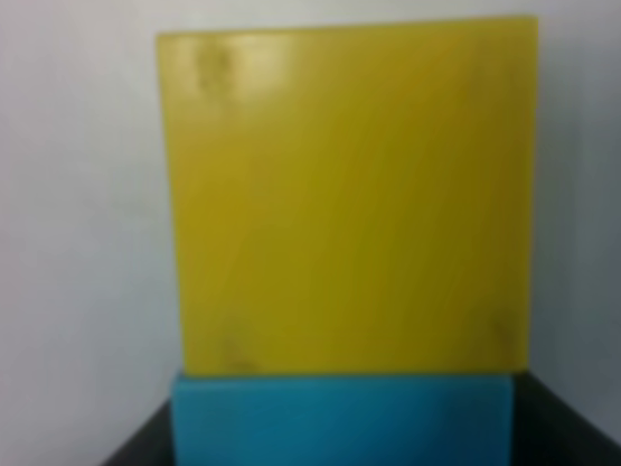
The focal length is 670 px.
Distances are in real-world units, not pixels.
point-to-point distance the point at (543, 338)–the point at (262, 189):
2.7 inches
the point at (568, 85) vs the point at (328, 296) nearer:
the point at (328, 296)
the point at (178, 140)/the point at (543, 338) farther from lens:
the point at (543, 338)
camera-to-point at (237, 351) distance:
3.6 inches
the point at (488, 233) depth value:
3.4 inches
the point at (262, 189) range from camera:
3.4 inches
